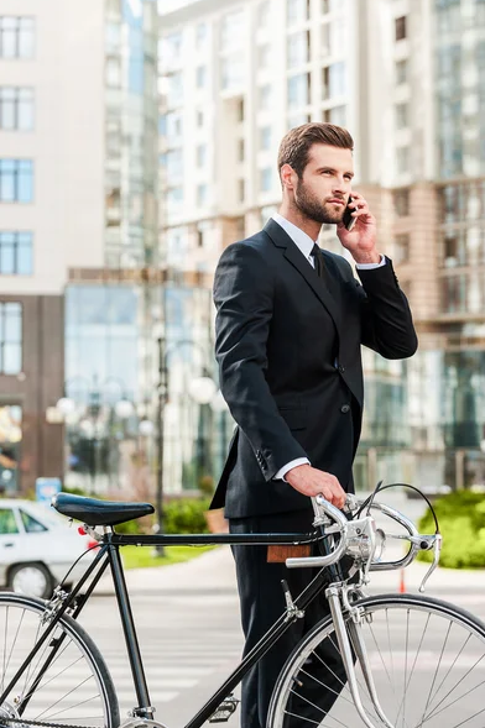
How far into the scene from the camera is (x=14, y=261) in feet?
191

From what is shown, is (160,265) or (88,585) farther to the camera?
(160,265)

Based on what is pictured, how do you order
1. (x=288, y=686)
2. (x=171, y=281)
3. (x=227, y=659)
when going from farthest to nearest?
(x=171, y=281) → (x=227, y=659) → (x=288, y=686)

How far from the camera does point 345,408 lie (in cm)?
411

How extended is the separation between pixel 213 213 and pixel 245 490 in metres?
72.9

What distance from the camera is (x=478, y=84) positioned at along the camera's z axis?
7030 centimetres

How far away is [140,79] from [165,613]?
47.4m

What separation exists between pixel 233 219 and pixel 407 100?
1113cm

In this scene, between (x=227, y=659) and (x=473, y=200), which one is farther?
(x=473, y=200)

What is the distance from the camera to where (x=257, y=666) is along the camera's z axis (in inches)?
158

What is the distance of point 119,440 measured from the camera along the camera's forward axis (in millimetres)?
55346

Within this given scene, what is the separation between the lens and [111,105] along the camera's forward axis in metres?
60.4

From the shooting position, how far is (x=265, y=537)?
3.79 m

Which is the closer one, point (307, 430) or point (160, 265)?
point (307, 430)

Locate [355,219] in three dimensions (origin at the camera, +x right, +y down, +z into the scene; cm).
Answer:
(32, -41, 419)

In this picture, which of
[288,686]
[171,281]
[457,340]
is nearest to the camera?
[288,686]

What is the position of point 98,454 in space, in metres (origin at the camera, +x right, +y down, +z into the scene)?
(-5.46, 3.42, 55.35)

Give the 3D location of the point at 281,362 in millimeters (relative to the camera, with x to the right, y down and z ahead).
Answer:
(109, -3, 4078)

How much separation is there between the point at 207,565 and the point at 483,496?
4.58 m

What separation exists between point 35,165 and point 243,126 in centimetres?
2195

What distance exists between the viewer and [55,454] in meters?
56.8

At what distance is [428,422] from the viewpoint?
224 ft

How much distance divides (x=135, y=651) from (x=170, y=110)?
77055 mm
